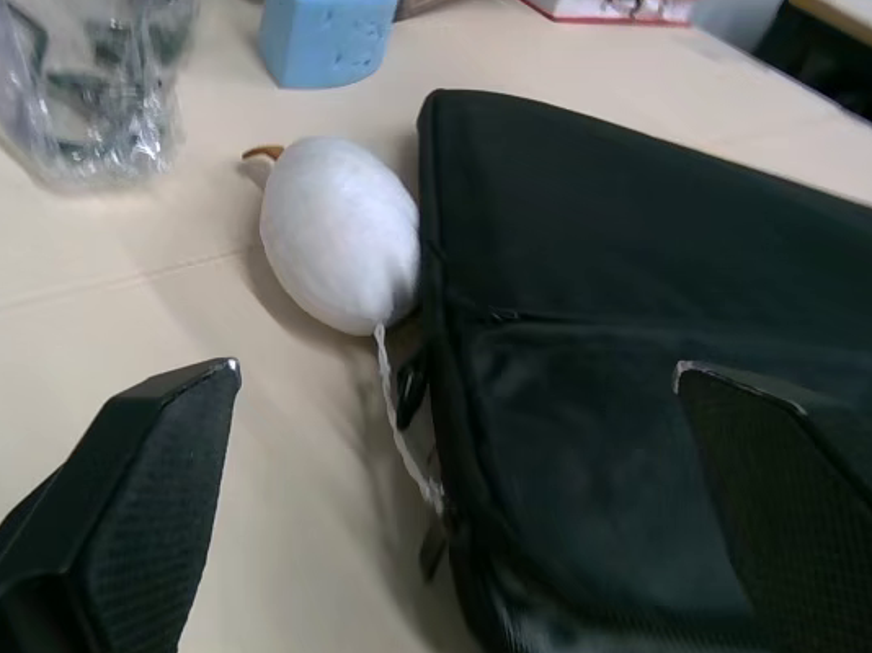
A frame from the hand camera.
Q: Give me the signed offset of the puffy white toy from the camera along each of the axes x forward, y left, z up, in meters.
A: (0.221, 0.020, 0.034)
